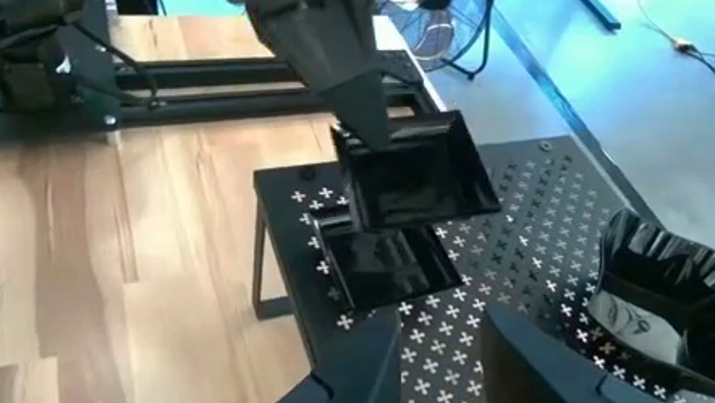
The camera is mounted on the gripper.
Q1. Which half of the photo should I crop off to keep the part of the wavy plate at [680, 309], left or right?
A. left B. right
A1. A

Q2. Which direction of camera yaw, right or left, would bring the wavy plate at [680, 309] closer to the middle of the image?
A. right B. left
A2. A

